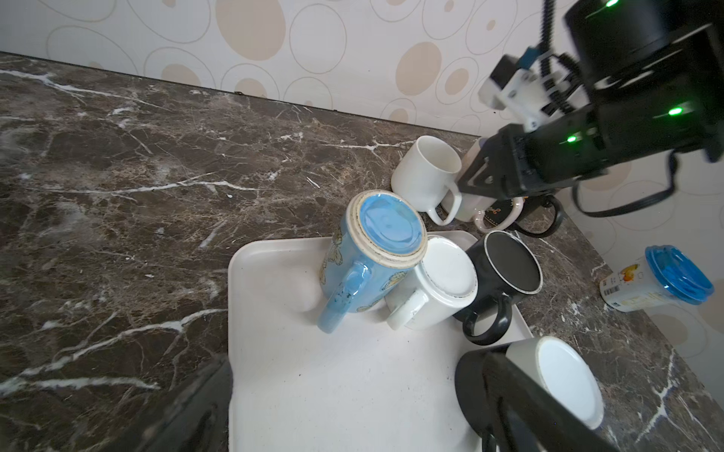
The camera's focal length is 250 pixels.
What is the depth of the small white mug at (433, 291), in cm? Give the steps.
Physical span ≈ 10.6 cm
Edge pixels: (408, 327), (463, 250)
Span in pixels = √((463 - 408)² + (327 - 250)²) = 95 px
Depth = focal length × physical span / span in pixels = 250 × 10.6 / 95 = 27.9 cm
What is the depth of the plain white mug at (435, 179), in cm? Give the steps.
Physical span ≈ 10.6 cm
Edge pixels: (403, 157), (461, 197)
Span in pixels = √((461 - 403)² + (197 - 157)²) = 70 px
Depth = focal length × physical span / span in pixels = 250 × 10.6 / 70 = 37.9 cm
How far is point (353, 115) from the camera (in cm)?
54.0
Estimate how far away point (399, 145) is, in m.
0.54
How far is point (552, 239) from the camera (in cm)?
53.9
